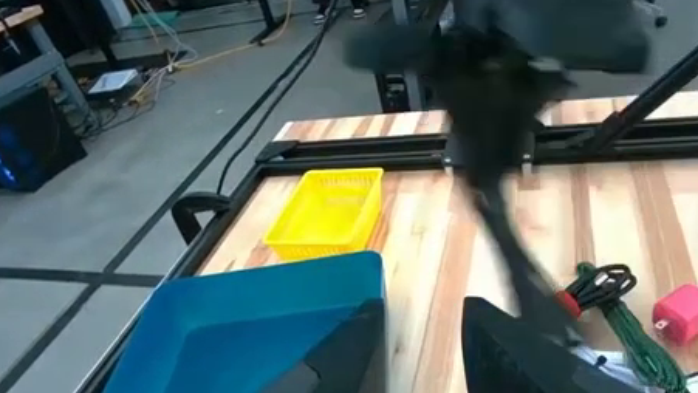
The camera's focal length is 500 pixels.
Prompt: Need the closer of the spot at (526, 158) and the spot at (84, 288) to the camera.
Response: spot at (526, 158)

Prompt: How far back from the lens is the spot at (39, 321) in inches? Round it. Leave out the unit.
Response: 85

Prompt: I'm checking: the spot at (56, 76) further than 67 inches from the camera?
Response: Yes

